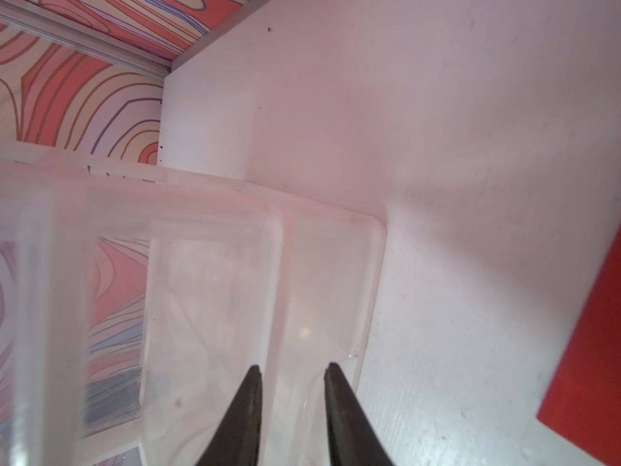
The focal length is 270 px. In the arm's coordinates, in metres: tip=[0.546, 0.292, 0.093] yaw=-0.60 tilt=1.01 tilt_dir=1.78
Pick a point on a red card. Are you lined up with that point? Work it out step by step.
Red card: pixel (610, 388)
Spot straight below the gripper: (397, 345)
Error right in the image ≈ 0.073 m
Error up in the image ≈ 0.001 m
Image right, in the arm's axes = (cos(yaw), sin(yaw)) = (cos(-0.60), sin(-0.60)) = (0.825, -0.565)
Image up, in the arm's axes = (-sin(yaw), cos(yaw)) = (0.565, 0.825)
Move = error right · image right + error up · image up = 0.073 · (0.825, -0.565) + 0.001 · (0.565, 0.825) = (0.061, -0.040) m
Target = tip + move = (0.546, 0.292) + (0.061, -0.040) = (0.607, 0.252) m
Length of the move = √(0.061² + (-0.040)²) = 0.073 m
Lined up (within 0.02 m)? 0.073 ≥ 0.02, so no
